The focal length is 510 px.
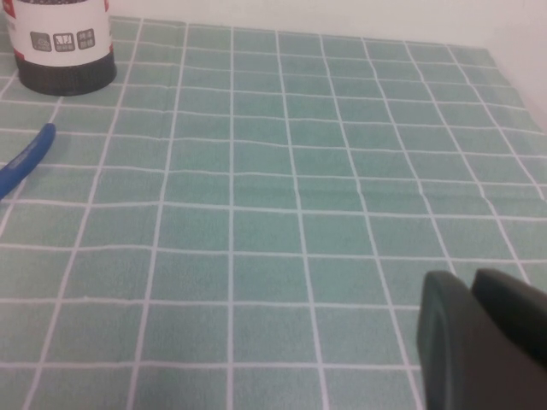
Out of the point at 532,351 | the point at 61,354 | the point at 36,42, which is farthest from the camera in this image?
the point at 36,42

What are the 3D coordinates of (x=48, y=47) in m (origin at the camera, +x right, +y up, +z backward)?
(-0.165, 0.124, -0.392)

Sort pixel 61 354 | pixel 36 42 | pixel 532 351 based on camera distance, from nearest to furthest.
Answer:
pixel 532 351 → pixel 61 354 → pixel 36 42

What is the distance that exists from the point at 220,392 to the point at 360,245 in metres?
0.135

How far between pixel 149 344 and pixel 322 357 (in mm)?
89

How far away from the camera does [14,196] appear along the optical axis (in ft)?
1.078

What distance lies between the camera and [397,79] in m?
0.512

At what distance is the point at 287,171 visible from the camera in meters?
0.382

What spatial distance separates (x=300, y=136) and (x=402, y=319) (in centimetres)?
18.3

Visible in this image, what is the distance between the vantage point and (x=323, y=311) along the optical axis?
290mm

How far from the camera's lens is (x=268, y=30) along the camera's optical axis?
1.830 feet

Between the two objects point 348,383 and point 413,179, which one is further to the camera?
point 413,179

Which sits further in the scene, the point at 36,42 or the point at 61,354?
the point at 36,42

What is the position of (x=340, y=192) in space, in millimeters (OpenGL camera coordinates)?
(54, 13, -370)

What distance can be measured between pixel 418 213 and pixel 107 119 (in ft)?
0.812

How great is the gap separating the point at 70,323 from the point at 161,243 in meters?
0.071

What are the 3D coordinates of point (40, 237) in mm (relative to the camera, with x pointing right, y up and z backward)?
(-134, -16, -308)

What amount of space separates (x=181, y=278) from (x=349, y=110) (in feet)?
0.784

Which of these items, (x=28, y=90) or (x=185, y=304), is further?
(x=28, y=90)

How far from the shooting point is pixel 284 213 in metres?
0.346

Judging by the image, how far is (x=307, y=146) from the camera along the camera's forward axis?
409 mm

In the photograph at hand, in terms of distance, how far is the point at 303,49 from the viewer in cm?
53.9

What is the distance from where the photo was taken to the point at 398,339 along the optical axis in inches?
11.10
